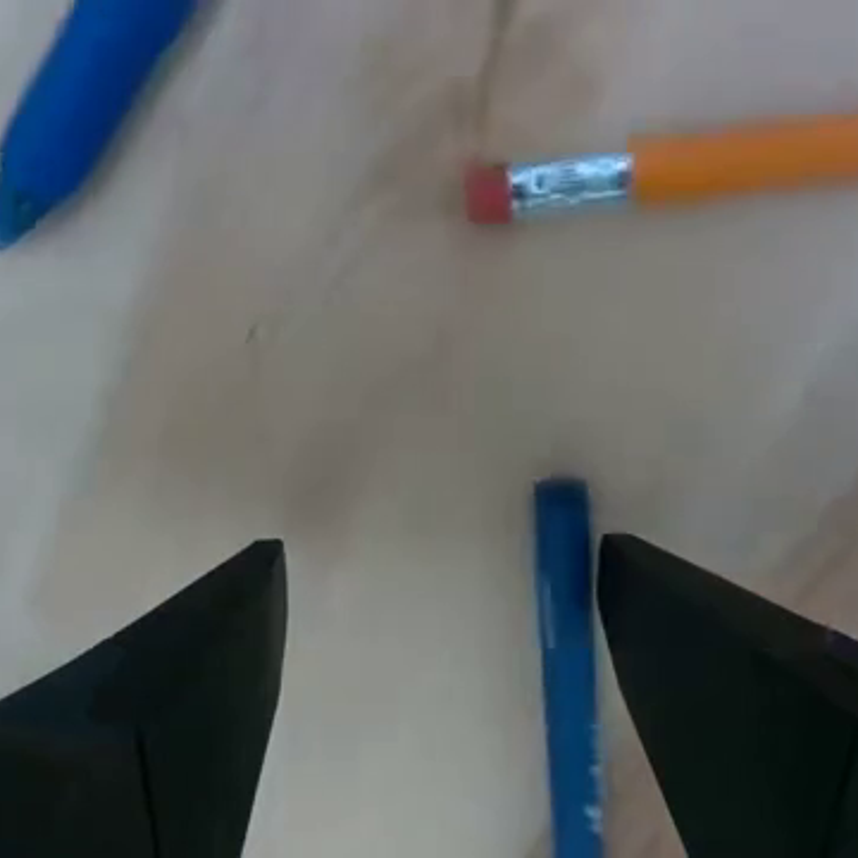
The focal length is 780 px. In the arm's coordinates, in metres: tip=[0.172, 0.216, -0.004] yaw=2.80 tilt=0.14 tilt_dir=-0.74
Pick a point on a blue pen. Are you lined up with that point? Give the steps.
Blue pen: at (561, 644)
Where the gripper would land: (440, 557)
Gap right in the image ≈ 0.019 m
Gap up in the image ≈ -0.014 m
Image right, in the arm's axes = (cos(yaw), sin(yaw)) = (cos(2.80), sin(2.80)) = (-0.942, 0.335)
Image up, in the arm's axes = (-sin(yaw), cos(yaw)) = (-0.335, -0.942)
Move = gap right × image right + gap up × image up = 0.019 × (-0.942, 0.335) + (-0.014) × (-0.335, -0.942) = (-0.013, 0.020) m
New position = tip + move = (0.172, 0.216) + (-0.013, 0.020) = (0.159, 0.236) m
Distance to move = √((-0.013)² + 0.020²) = 0.024 m
Lined up (within 0.02 m)? 0.024 ≥ 0.02, so no
